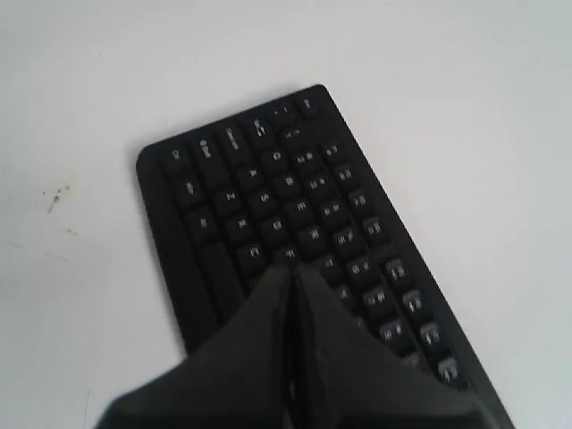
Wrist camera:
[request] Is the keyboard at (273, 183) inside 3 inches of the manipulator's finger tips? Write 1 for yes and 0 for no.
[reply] 0
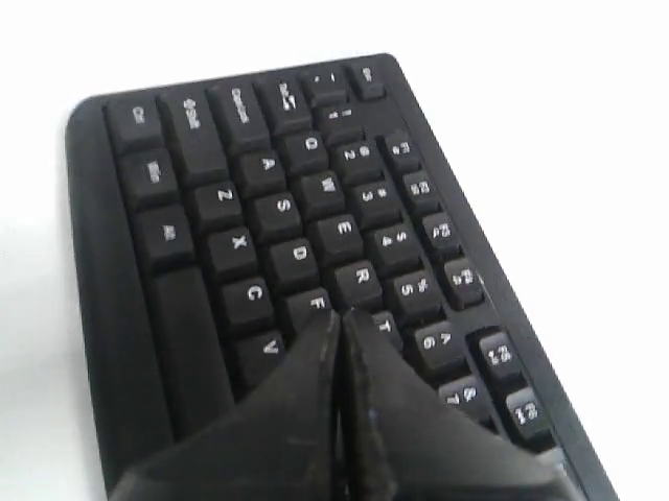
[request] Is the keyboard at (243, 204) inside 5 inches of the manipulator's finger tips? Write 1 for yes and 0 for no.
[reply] 1
